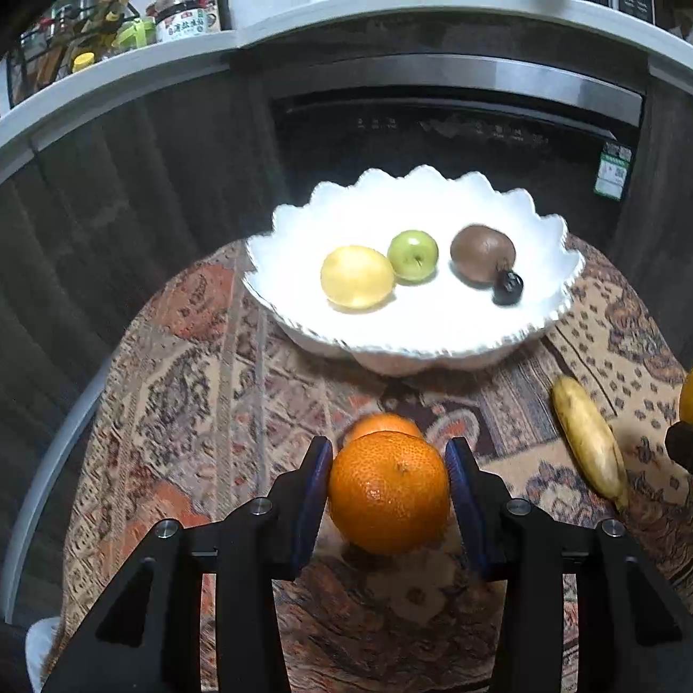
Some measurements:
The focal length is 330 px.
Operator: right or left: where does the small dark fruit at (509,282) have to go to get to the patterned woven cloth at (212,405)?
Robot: Left.
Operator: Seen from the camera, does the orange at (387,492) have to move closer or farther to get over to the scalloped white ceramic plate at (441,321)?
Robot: Farther.
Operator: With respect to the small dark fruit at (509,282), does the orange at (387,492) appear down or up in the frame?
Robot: Down.
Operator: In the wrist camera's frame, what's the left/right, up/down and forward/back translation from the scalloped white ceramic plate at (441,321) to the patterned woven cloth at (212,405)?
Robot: Left: 18.4 cm, down: 6.9 cm, back: 3.5 cm.
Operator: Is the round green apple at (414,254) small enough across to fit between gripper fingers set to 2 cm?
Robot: No.
